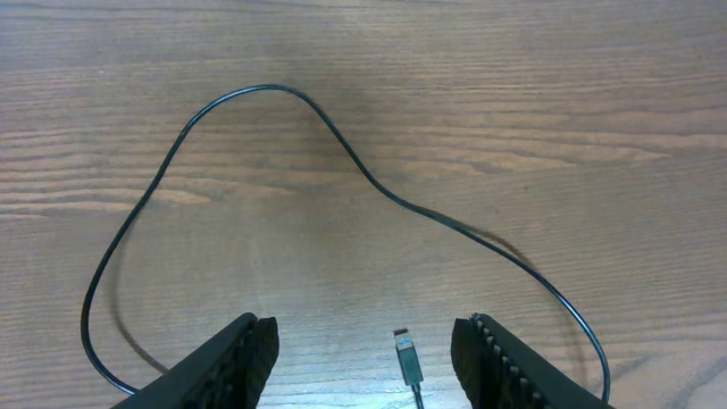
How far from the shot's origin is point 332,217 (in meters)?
0.330

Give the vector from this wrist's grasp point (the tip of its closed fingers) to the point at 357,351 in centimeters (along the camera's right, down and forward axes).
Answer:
(-0.7, 8.8, 21.1)

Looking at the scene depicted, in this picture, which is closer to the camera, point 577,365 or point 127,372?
point 127,372

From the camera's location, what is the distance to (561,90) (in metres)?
0.380

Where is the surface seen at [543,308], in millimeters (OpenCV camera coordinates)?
(158, 92, 327)

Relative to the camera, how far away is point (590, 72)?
38.7 centimetres

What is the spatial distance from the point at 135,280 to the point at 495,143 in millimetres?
346

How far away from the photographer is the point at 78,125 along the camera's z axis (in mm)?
331

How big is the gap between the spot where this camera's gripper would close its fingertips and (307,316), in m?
0.228

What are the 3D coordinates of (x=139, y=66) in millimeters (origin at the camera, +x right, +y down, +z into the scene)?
(-217, -132, 349)

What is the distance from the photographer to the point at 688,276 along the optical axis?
0.344 metres

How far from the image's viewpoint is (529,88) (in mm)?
377

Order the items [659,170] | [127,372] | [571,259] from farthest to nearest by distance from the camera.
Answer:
1. [659,170]
2. [571,259]
3. [127,372]

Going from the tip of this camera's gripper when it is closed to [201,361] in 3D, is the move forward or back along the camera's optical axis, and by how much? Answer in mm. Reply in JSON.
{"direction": "back", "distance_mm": 29}

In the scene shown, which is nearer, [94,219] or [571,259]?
[94,219]

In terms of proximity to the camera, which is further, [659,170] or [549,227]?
[659,170]

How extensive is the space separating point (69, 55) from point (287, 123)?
8.57 inches

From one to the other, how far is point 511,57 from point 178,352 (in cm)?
41.8

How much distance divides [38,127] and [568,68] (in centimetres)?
51.7

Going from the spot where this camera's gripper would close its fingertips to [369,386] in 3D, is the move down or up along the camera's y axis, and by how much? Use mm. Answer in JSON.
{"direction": "down", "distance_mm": 115}

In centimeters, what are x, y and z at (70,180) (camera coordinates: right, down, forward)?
(-25.9, -2.2, 31.9)

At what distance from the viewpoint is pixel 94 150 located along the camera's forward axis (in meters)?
0.327

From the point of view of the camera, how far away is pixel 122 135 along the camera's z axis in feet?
1.090

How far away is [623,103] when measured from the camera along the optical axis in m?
0.382

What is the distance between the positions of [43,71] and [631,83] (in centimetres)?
58.5

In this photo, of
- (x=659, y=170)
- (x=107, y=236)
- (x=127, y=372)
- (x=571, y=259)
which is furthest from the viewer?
(x=659, y=170)

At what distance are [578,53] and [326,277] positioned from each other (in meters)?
0.352
